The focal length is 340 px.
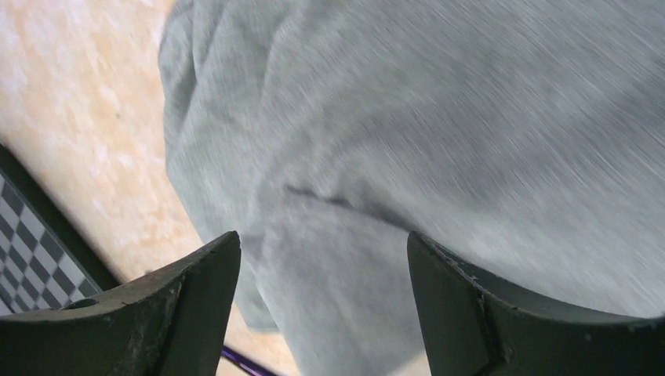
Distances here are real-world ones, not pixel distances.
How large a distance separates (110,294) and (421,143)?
0.158 metres

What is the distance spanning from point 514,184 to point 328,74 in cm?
11.9

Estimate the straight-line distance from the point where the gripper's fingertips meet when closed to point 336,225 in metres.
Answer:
0.085

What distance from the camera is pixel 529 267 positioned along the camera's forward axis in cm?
18.8

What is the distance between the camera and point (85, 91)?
0.973ft

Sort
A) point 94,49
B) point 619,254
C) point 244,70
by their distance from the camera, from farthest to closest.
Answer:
point 94,49
point 244,70
point 619,254

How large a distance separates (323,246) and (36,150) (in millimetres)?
355

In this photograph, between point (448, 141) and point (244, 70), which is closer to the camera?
point (448, 141)

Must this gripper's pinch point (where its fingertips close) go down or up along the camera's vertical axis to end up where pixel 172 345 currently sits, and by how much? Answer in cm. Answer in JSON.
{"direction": "down", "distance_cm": 1.8}

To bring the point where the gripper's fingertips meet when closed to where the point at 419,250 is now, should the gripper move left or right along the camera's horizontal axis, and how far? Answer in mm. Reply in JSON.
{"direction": "right", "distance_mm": 37}

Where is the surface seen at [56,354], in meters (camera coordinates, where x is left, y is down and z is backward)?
(0.041, 0.025, -0.050)

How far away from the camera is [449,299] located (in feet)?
0.320

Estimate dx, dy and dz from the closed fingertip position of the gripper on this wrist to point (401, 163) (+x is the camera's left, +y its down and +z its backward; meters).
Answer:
(-0.044, -0.036, -0.049)

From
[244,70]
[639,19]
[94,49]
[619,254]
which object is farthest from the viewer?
[94,49]

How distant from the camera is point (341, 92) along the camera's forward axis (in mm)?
197

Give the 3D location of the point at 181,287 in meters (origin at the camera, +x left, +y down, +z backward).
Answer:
(0.039, 0.025, -0.088)

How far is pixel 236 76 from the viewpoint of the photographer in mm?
224

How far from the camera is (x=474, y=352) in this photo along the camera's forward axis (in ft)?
0.267

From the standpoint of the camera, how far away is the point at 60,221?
39.2 centimetres

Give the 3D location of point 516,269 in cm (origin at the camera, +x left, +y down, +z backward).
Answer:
(-10.5, 4.5, -19.2)

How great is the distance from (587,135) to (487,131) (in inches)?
1.68

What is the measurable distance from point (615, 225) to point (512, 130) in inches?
2.67

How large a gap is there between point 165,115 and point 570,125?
0.879 ft

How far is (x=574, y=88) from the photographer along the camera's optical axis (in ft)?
0.491

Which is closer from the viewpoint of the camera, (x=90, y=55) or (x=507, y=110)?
(x=507, y=110)

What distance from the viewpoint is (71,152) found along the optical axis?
342mm

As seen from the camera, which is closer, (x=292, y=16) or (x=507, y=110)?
(x=507, y=110)
